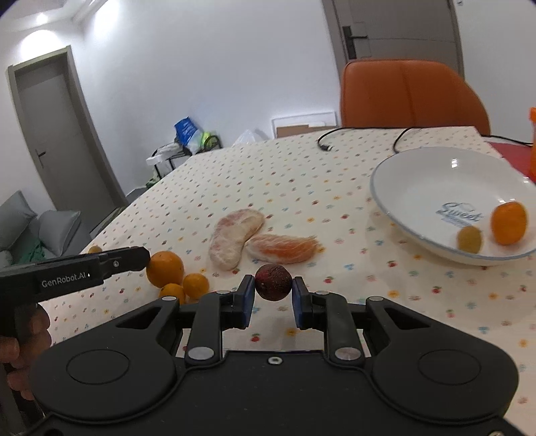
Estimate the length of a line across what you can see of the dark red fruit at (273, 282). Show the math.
True size ~ 2.0 cm
Edges: (273, 264), (273, 301)
Size in the image = 301 - 264 = 37 px
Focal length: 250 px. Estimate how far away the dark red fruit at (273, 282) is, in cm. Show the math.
Depth = focal length * true size / size in the image = 250 * 2.0 / 37 = 13.5 cm
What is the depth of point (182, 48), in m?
1.56
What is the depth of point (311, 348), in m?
0.15
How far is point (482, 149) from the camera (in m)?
0.33
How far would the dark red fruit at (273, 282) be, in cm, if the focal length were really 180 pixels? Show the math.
Depth = focal length * true size / size in the image = 180 * 2.0 / 37 = 9.7 cm
